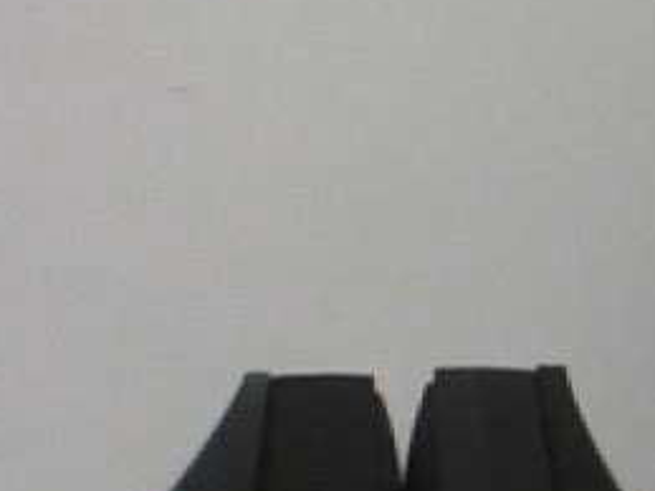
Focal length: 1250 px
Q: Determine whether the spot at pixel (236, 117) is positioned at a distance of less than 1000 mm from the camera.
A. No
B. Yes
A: B
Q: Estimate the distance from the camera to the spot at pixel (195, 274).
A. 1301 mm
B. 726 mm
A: B
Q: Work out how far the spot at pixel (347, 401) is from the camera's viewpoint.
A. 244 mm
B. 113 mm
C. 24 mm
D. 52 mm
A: B
